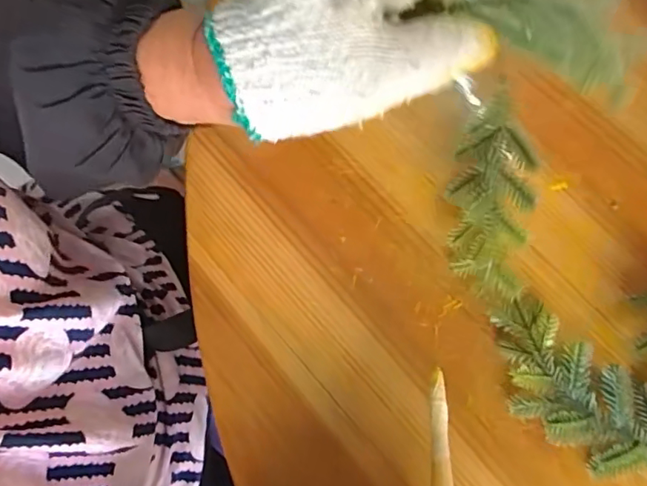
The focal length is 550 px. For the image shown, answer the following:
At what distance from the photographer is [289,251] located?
12.48 inches

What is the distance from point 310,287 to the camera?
1.017ft

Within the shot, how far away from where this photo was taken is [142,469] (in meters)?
0.344

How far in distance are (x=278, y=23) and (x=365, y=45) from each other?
0.120 feet

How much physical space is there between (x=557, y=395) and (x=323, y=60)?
0.201m

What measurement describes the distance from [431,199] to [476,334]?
0.083 meters

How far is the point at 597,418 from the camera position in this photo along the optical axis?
0.268m

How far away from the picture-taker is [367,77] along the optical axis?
224mm

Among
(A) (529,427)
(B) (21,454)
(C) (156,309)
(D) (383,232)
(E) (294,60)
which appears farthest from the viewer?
(C) (156,309)

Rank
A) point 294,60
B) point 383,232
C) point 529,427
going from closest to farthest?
point 294,60
point 529,427
point 383,232

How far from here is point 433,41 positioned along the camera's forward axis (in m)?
0.228

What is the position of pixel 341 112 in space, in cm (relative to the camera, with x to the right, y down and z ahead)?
(0.8, -5.6, 23.7)

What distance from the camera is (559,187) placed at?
1.081ft

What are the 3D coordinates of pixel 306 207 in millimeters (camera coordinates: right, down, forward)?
(-10, -21, 325)

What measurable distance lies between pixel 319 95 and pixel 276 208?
0.109 m

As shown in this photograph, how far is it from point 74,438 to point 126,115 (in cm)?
16.1

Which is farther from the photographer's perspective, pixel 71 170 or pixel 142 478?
pixel 142 478

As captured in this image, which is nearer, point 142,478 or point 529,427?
point 529,427

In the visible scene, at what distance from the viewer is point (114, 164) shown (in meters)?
0.278

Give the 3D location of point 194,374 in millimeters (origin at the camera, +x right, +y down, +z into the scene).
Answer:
(-95, 97, 406)

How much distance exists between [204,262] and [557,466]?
0.724 ft

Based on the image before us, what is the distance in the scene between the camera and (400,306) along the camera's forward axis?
0.307 meters
